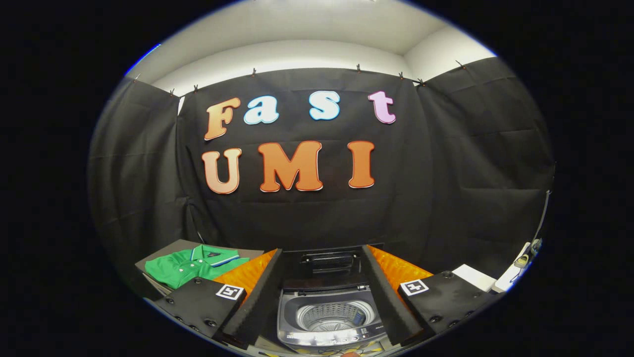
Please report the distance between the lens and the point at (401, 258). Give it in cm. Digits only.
102.5
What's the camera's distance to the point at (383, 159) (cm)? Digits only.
97.4
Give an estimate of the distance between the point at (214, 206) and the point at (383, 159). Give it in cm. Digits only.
124.8
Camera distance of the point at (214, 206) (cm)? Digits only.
100.7
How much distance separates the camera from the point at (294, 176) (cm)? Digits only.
96.6
